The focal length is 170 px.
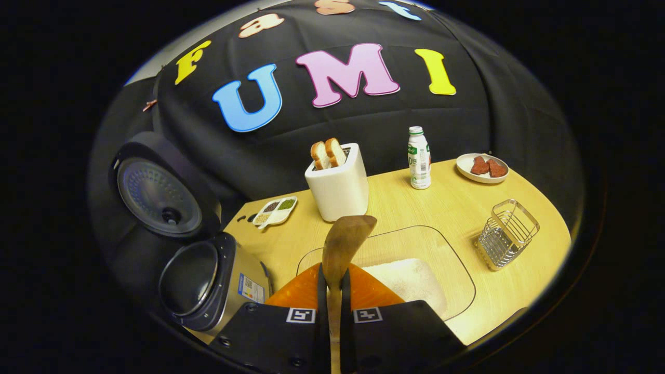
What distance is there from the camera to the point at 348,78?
50.6cm

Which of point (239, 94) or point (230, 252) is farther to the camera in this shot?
point (239, 94)

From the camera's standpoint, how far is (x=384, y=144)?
0.65 m

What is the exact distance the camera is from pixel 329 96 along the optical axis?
1.807ft

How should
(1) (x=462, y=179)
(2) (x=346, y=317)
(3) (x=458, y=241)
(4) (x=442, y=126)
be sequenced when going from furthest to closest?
1. (4) (x=442, y=126)
2. (1) (x=462, y=179)
3. (3) (x=458, y=241)
4. (2) (x=346, y=317)

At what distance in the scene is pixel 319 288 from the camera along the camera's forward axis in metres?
0.09

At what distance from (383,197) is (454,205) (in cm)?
21.8

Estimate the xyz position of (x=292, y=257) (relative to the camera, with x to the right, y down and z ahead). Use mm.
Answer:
(-97, 181, 364)

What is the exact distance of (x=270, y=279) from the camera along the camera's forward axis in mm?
309

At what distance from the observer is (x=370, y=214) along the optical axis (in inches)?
17.35

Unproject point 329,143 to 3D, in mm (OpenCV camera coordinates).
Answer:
(-8, -128, 387)

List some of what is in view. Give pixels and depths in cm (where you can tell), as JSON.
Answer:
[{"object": "wooden spoon", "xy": [345, 241], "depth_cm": 11.0}, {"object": "wooden table", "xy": [457, 202], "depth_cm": 35.6}, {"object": "cooker", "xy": [208, 280], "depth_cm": 13.4}, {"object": "small bottle", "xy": [419, 158], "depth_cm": 40.9}, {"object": "wire chopstick holder", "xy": [506, 234]}]

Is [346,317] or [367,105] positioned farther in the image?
[367,105]

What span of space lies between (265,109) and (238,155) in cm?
25.8

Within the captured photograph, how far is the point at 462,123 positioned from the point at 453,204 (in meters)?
0.56

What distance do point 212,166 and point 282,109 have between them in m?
0.44

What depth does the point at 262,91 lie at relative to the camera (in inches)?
20.38

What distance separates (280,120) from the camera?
0.60m
